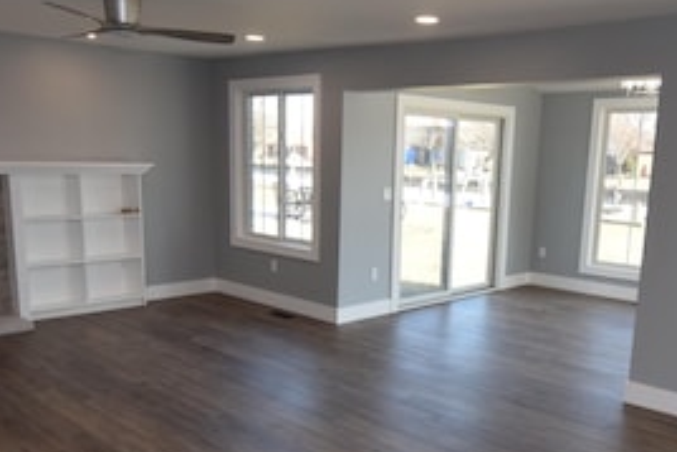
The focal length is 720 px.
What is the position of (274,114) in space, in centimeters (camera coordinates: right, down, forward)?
(-61, -106, 728)

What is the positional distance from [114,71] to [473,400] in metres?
4.61

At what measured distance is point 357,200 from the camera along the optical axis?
669 cm

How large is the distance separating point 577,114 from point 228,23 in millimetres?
4657

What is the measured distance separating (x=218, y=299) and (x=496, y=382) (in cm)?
350

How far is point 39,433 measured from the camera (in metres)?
4.08

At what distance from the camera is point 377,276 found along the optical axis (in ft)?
22.9

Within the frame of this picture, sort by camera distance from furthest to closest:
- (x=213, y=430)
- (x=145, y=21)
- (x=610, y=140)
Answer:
(x=610, y=140)
(x=145, y=21)
(x=213, y=430)

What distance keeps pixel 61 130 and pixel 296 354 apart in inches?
120

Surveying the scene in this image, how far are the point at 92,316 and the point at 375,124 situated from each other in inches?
124

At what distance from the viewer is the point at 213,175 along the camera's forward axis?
7.83 metres

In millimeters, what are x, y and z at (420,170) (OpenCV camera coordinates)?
(866, -544, 7466)

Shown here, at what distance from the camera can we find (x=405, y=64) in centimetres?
594

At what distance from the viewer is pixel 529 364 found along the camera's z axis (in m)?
5.53

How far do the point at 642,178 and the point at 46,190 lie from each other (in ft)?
20.2

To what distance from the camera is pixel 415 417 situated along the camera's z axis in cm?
438

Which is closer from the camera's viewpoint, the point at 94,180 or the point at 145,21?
the point at 145,21

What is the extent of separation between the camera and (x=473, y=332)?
21.3ft

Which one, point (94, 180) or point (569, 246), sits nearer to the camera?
point (94, 180)

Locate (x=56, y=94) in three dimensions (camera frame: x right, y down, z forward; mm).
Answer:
(-2472, -1127, 6736)

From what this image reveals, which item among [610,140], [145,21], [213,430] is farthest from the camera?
[610,140]

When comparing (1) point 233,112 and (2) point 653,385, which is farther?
(1) point 233,112

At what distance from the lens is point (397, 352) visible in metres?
5.79
